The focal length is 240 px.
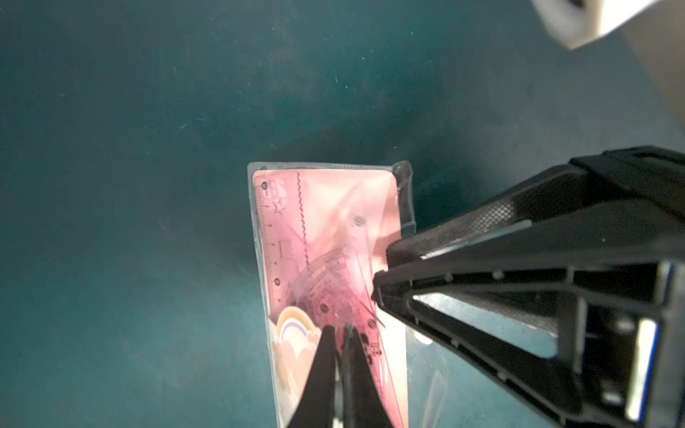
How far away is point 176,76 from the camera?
0.405 ft

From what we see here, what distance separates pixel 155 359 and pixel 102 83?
14.4 cm

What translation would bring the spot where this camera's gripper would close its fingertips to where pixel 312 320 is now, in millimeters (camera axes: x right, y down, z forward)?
(-12, -7, 5)

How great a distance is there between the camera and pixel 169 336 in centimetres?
13.9

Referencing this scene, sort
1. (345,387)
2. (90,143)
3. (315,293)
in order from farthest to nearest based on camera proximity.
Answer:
(90,143), (315,293), (345,387)

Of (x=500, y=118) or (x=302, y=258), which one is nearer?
(x=302, y=258)

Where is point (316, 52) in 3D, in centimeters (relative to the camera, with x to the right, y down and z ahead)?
(-1.2, -7.8, 12.6)

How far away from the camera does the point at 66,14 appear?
117 millimetres

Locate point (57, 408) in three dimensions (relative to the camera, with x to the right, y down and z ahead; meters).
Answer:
(-0.166, 0.110, 0.140)

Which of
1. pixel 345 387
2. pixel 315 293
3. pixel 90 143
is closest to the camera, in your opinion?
pixel 345 387

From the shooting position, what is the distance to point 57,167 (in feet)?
0.409

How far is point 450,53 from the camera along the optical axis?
131 millimetres

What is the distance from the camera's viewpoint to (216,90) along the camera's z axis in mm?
125

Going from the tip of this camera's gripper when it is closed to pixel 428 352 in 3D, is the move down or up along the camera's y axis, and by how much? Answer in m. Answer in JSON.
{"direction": "down", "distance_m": 0.033}

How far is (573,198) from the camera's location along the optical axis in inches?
3.33

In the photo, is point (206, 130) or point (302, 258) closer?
point (302, 258)

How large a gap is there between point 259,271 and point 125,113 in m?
0.104

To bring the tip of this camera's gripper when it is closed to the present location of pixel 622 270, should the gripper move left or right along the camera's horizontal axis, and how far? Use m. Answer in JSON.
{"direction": "right", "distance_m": 0.076}

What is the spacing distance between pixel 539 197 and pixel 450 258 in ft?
0.128

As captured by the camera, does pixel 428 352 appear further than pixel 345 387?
Yes

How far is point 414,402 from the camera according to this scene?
152 mm

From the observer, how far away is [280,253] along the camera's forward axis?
0.341ft

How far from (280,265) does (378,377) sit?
6.1 cm

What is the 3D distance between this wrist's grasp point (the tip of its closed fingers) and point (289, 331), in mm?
23

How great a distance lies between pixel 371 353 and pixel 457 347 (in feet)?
0.115

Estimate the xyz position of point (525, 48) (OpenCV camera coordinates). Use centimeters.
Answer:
(10.3, -8.4, 13.3)

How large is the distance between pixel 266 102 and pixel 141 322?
5.39 inches
